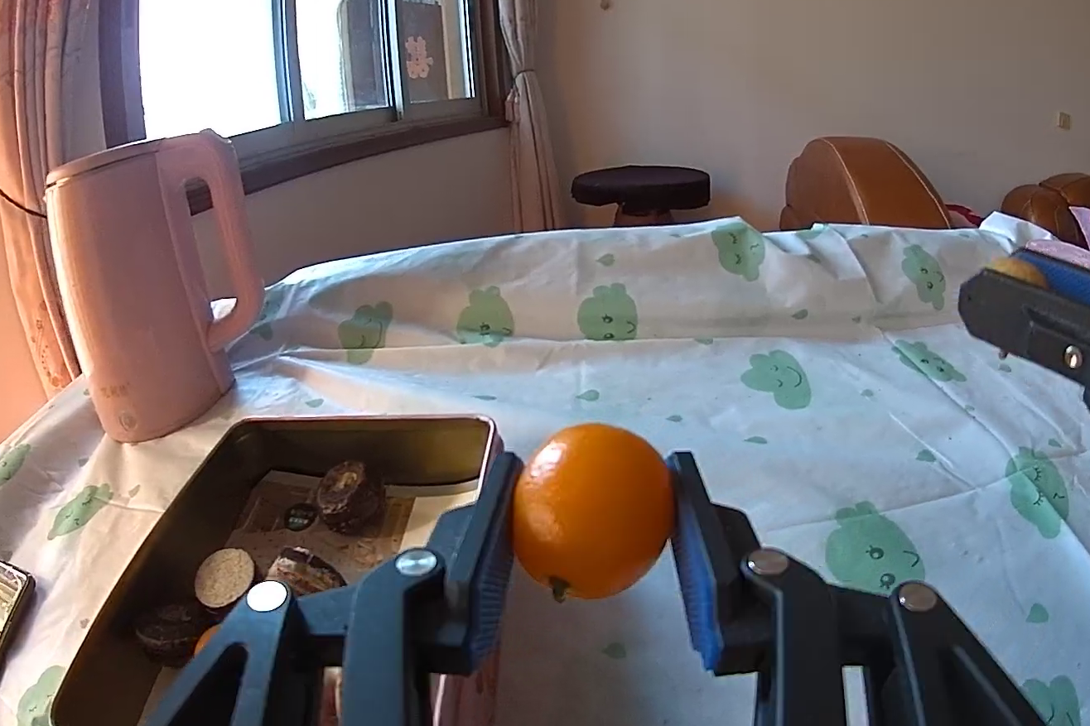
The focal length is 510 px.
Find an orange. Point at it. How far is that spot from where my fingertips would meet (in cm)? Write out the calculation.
Where the fingertips would meet: at (591, 470), depth ~ 13.1 cm
Orange: at (590, 510), depth ~ 9.3 cm
Forward = object depth - fingertip depth = 9.3 - 13.1 = -3.8 cm
Right of the fingertips ~ 0.0 cm
Down from the fingertips ~ -0.2 cm
Distance = sqrt(forward**2 + right**2 + down**2) = sqrt((-3.8)**2 + 0.0**2 + (-0.2)**2) = 3.8 cm
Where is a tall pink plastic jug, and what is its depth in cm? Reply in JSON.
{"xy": [158, 286], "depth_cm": 26.3}
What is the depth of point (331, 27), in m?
1.259
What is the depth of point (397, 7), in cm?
144.6
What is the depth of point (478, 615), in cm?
7.0
